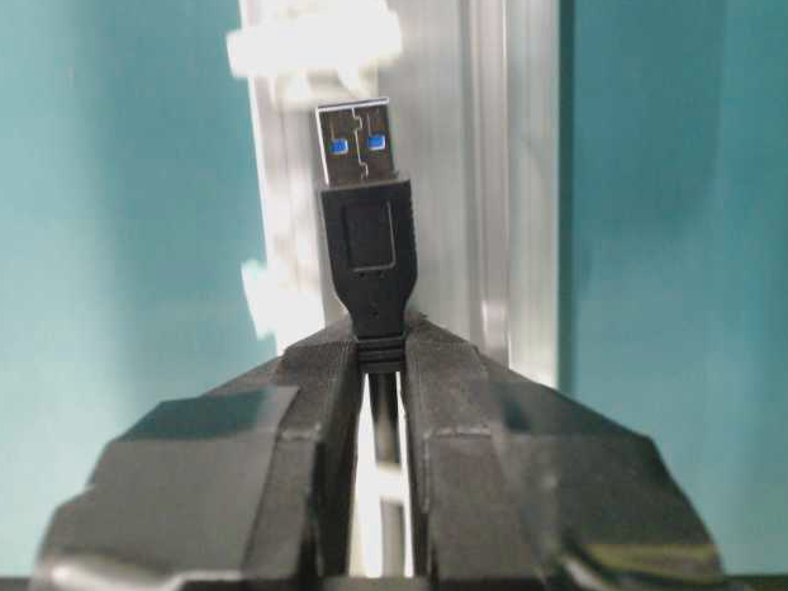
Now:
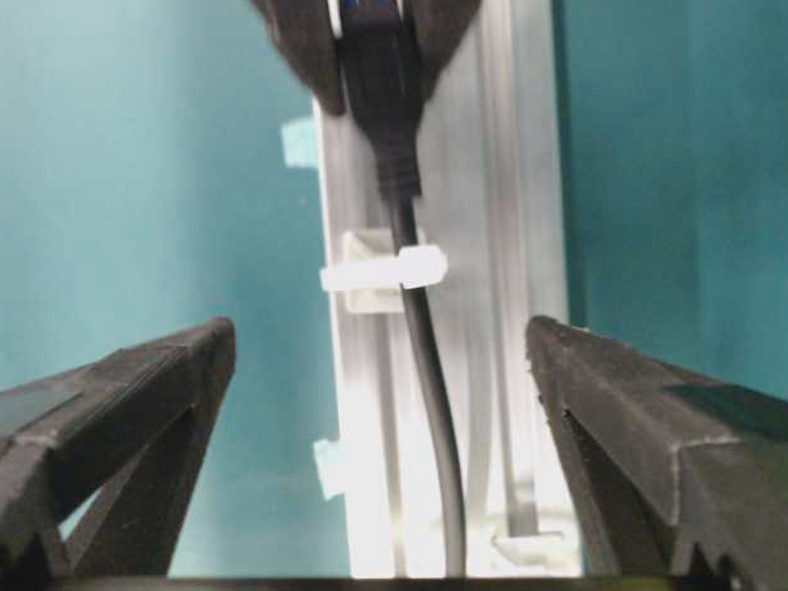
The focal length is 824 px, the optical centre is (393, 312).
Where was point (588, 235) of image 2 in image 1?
[592, 9]
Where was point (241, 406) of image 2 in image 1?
[148, 224]
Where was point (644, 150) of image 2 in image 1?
out of view
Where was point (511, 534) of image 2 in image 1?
hidden
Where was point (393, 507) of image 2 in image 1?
hidden
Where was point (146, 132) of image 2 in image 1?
out of view
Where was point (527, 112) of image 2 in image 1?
out of view
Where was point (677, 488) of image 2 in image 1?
on the gripper
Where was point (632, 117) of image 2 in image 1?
out of view
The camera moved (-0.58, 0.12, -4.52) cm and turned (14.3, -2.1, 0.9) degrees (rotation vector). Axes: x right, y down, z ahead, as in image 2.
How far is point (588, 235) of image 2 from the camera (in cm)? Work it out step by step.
In image 1: (592, 9)
Lens distortion: small
Corrected for the turn = (592, 9) rotated by (-14.3, 2.1, -0.9) degrees = (609, 222)
Parallax in x = 609 - 588 = 21 px
Pixels from centre = 609 - 393 = 216 px
Depth = (focal length * move right - pixels from centre * move ahead) / parallax = (824 * (-0.58) - 216 * (-4.52)) / 21 = (-477.92 - (-976.32)) / 21 = 498.4 / 21 = 23.7 cm
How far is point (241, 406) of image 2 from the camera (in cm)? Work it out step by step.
In image 1: (148, 224)
Lens distortion: small
Corrected for the turn = (148, 224) rotated by (-14.3, 2.1, -0.9) degrees = (180, 434)
Parallax in x = 180 - 241 = -61 px
Pixels from centre = 180 - 393 = -213 px
Depth = (focal length * move right - pixels from centre * move ahead) / parallax = (824 * (-0.58) - (-213) * (-4.52)) / (-61) = (-477.92 - 962.76) / (-61) = -1440.68 / (-61) = 23.6 cm
